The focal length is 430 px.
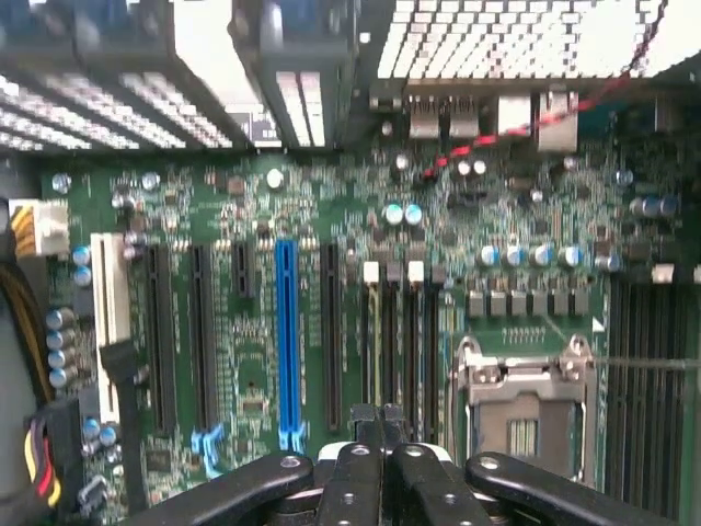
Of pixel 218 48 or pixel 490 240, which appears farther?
pixel 490 240

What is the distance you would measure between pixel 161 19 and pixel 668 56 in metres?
0.170

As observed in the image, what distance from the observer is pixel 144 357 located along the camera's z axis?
20.9cm

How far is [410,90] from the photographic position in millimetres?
179

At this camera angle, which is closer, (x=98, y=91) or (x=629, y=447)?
(x=98, y=91)

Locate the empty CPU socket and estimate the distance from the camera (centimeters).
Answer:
(526, 400), 21.4 centimeters

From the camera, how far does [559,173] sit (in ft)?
0.685

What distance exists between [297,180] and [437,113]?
7.1 cm

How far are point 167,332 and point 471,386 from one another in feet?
0.492

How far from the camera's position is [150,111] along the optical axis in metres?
0.141

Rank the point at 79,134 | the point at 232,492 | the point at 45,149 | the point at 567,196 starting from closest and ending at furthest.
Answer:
the point at 232,492, the point at 79,134, the point at 45,149, the point at 567,196

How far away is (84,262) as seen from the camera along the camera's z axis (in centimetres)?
19.7

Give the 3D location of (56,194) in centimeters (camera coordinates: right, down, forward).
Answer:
(-13.9, -3.5, 20.3)

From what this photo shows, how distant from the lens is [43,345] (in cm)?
20.0

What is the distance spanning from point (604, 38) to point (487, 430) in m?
0.174

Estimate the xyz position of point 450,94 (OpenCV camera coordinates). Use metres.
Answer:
(0.043, -0.074, 0.184)

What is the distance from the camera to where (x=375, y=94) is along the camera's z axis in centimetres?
17.8

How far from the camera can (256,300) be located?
21.0 centimetres
